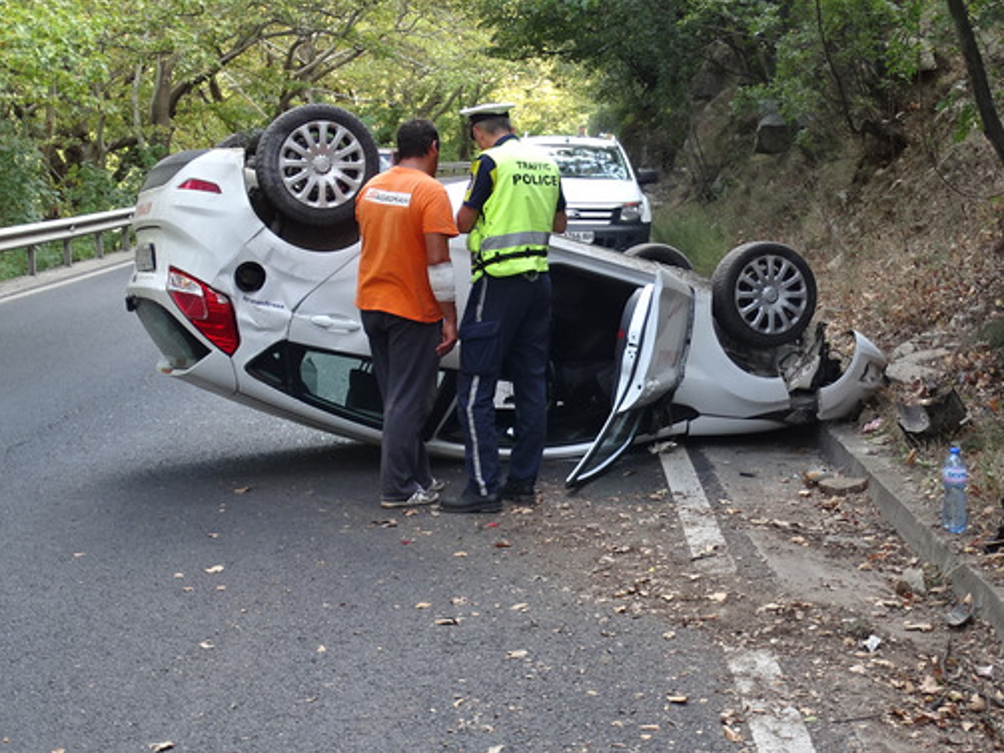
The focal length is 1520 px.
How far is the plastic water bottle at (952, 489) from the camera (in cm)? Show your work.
Endpoints: (954, 444), (953, 533)
Physical size ~ 40.3 cm
Apparent size = sqrt((954 - 953)**2 + (533 - 444)**2) = 89 px
Distance from the camera = focal length * physical size / apparent size = 1520 * 40.3 / 89 = 688.3 cm
